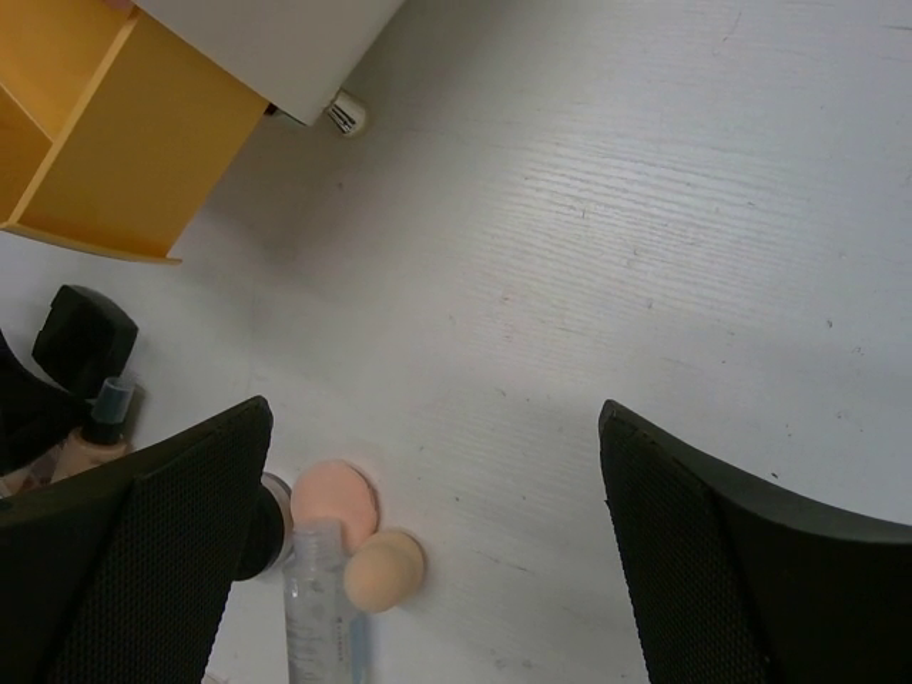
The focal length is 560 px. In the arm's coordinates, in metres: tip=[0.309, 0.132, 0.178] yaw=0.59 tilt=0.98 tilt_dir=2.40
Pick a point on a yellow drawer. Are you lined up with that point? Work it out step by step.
Yellow drawer: pixel (121, 124)
Where the gripper would land if lowered vertically: (546, 397)
Offset right in the image ≈ -0.125 m
Offset up in the image ≈ 0.101 m
Image right, in the arm's axes = (cos(yaw), sin(yaw)) = (cos(0.59), sin(0.59)) = (0.831, 0.556)
Image up, in the arm's axes = (-sin(yaw), cos(yaw)) = (-0.556, 0.831)
Move = offset right × image right + offset up × image up = -0.125 × (0.831, 0.556) + 0.101 × (-0.556, 0.831) = (-0.160, 0.014) m
Target = tip + move = (0.309, 0.132) + (-0.160, 0.014) = (0.149, 0.146) m
Distance to move = √((-0.160)² + 0.014²) = 0.161 m
Lined up (within 0.02 m)? 0.161 ≥ 0.02, so no
